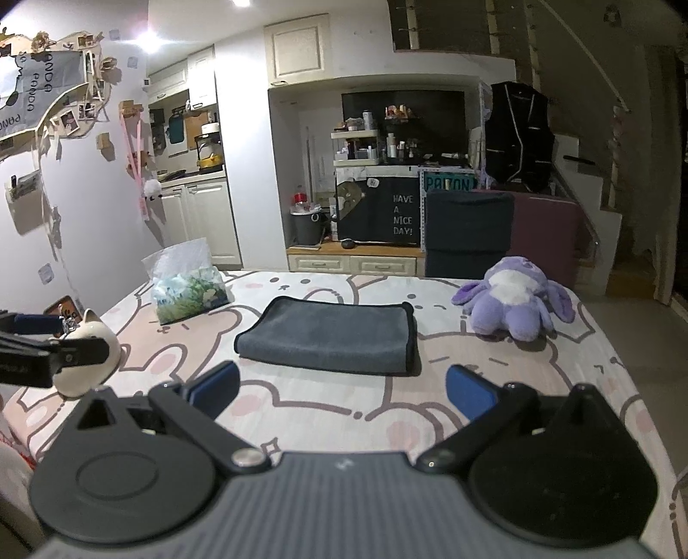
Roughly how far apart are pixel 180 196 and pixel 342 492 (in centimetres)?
289.9

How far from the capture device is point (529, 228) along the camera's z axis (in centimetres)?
166.6

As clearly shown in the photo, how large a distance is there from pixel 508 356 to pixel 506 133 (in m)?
1.742

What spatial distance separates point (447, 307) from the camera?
2.050 ft

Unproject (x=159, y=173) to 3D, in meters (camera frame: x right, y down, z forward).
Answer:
(-1.907, -1.222, 2.756)

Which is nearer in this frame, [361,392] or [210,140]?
[361,392]

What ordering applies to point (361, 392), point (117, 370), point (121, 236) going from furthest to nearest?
1. point (121, 236)
2. point (117, 370)
3. point (361, 392)

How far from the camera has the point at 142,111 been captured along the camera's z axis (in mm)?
964

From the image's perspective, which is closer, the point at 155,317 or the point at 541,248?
the point at 155,317

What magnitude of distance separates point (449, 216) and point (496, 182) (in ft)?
2.923

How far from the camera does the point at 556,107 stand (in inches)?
58.31

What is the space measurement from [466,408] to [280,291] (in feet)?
2.150

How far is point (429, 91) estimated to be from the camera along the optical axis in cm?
198.7

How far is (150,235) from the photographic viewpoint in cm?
118.6

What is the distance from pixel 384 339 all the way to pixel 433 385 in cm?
11.9

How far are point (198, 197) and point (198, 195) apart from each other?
0.016 meters

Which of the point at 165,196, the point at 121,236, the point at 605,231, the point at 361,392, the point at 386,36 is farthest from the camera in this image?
the point at 165,196

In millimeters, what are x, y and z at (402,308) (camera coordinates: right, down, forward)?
(112, 31, 604)

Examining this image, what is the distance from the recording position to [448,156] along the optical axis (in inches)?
83.71

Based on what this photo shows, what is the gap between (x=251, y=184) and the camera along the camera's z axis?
2237 millimetres

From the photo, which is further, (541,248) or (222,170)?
(222,170)

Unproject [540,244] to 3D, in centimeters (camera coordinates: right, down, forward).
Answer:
(121.8, -29.8, 170.1)

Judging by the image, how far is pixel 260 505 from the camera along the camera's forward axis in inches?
1.69
